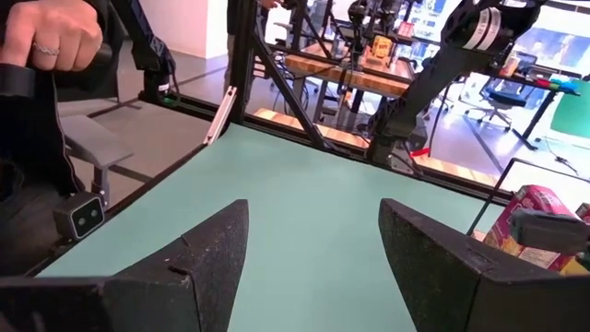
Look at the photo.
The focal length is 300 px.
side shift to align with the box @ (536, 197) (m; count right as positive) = 0.289
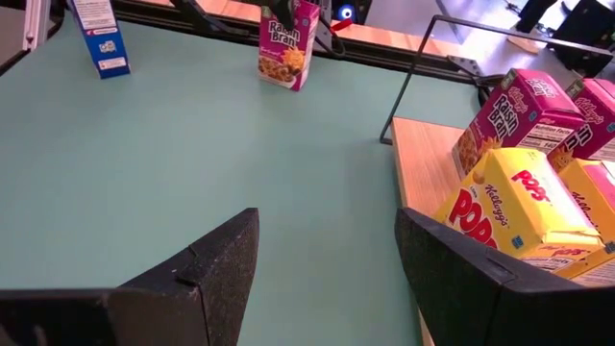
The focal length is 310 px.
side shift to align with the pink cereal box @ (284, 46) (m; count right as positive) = -0.042
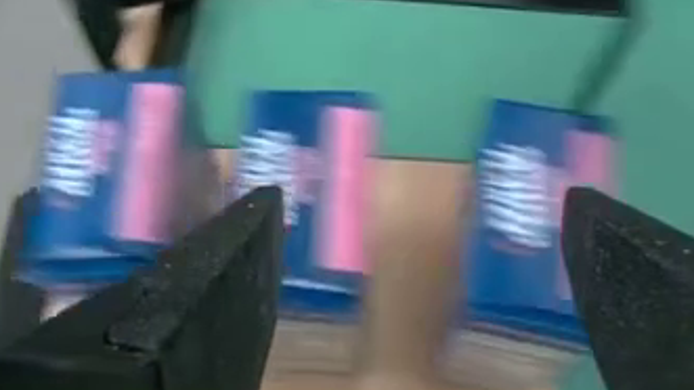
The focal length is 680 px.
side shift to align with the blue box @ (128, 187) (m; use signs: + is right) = -0.082
